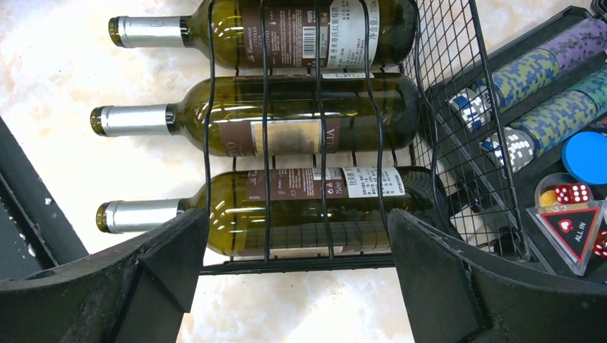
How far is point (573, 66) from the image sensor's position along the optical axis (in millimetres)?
299

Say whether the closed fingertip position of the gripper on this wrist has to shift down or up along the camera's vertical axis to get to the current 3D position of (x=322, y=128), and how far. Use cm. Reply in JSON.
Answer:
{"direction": "up", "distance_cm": 5.8}

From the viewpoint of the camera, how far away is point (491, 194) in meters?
0.275

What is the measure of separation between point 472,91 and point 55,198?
0.434 meters

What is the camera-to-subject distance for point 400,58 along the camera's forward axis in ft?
1.019

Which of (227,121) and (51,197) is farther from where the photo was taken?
(51,197)

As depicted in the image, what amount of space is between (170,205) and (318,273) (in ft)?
0.511

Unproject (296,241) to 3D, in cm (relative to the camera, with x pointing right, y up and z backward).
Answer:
(-0.6, -5.4, -24.7)

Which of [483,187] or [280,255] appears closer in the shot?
[280,255]

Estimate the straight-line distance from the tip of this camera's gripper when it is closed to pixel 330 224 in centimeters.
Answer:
10.6

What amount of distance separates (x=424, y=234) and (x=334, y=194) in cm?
13.9

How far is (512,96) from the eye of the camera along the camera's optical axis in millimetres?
284

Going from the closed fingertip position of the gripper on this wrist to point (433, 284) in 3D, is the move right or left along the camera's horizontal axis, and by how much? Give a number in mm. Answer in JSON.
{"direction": "right", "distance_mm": 45}

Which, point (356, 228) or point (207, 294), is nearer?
point (356, 228)

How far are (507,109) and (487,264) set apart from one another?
27.3 cm

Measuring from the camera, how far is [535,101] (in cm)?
29.5

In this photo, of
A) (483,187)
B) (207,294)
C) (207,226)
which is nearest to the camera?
(207,226)

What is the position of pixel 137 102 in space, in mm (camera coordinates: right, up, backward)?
(-187, 80, -346)

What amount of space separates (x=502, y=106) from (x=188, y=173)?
31.9 cm

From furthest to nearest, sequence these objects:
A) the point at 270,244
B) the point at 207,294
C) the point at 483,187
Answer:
1. the point at 207,294
2. the point at 483,187
3. the point at 270,244

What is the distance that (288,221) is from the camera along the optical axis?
0.247 meters

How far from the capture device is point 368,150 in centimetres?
28.7

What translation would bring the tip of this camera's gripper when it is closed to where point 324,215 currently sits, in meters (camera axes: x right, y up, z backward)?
(0.020, -0.012, -0.094)

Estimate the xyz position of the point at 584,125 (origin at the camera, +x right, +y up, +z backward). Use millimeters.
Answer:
(261, 45, -284)

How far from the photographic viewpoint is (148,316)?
0.092m

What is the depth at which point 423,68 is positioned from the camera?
1.172ft

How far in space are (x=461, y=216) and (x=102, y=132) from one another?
0.349 metres
